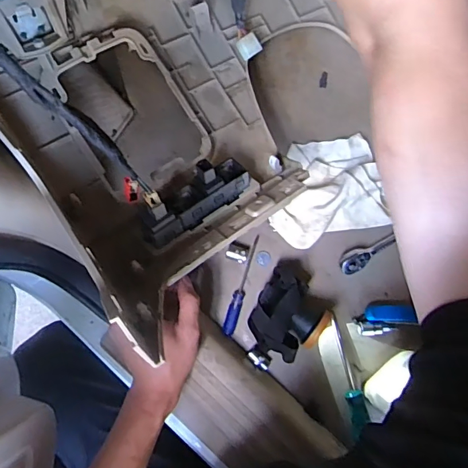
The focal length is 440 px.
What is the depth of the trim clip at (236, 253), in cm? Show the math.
Edges: (227, 248), (248, 257)
Physical size ≈ 2.8 cm
Size in the image = √((248 − 227)² + (257 − 248)²) = 23 px
Depth = focal length × physical size ÷ size in the image = 440 × 2.8 ÷ 23 = 53.6 cm
